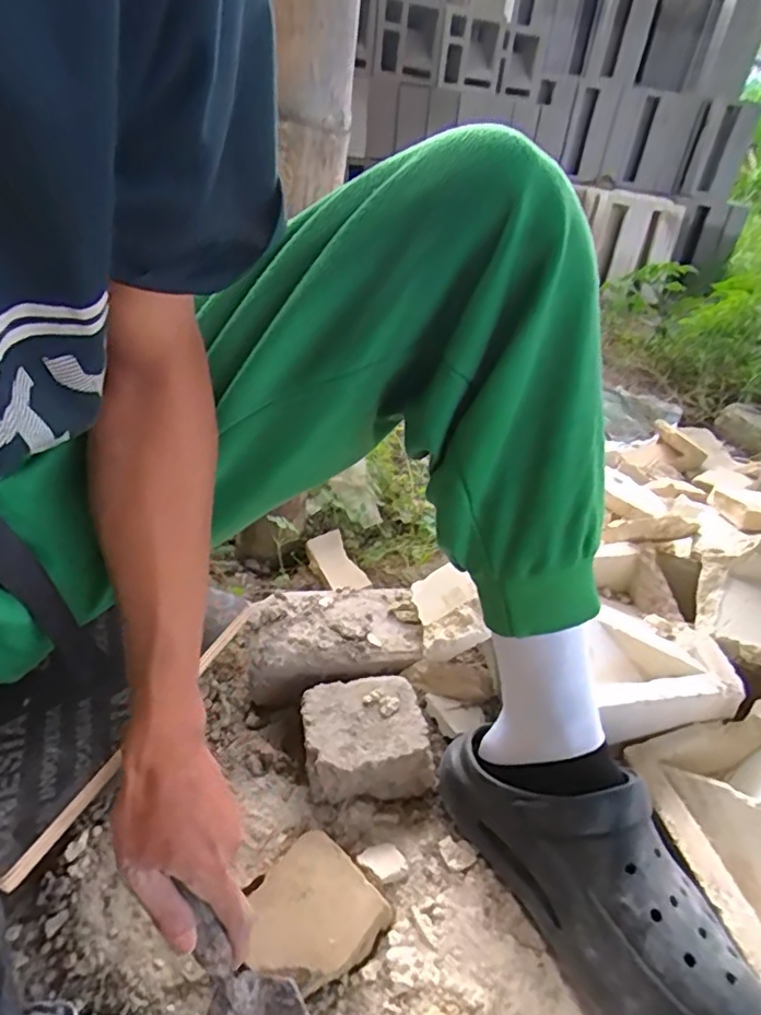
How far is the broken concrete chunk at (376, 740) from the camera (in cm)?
56.4
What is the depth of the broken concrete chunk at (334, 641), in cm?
65.5
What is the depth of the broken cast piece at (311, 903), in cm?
45.9
